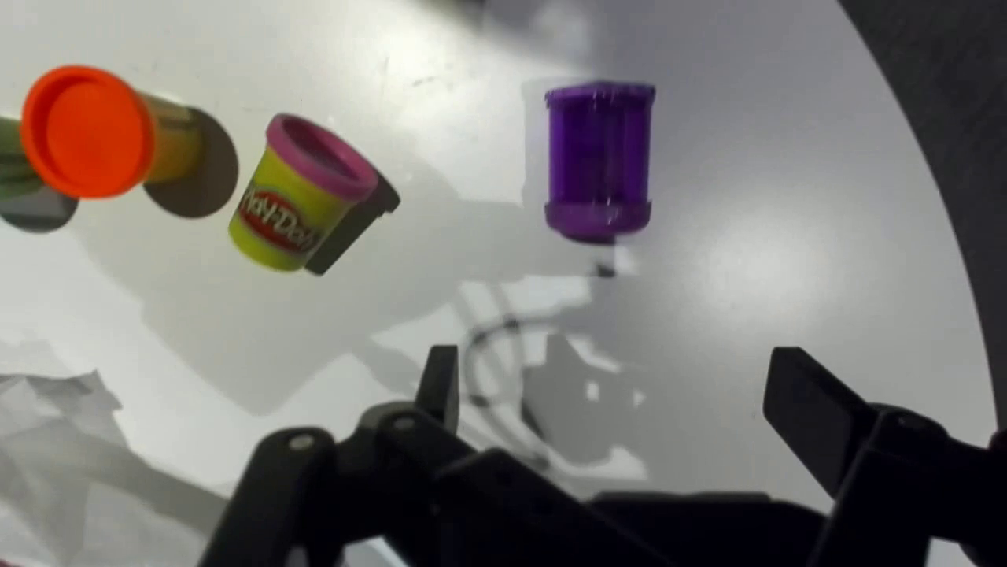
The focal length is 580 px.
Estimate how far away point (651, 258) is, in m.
0.278
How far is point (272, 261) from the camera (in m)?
0.254
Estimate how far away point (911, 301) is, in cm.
27.3
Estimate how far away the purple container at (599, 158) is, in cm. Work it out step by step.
Real size ≈ 4.2 cm
Opposite edges: (549, 160), (649, 164)
Apparent size = √((649 - 549)² + (164 - 160)²) = 100 px
Depth = focal length · real size / apparent size = 580 · 4.2 / 100 = 24.4 cm
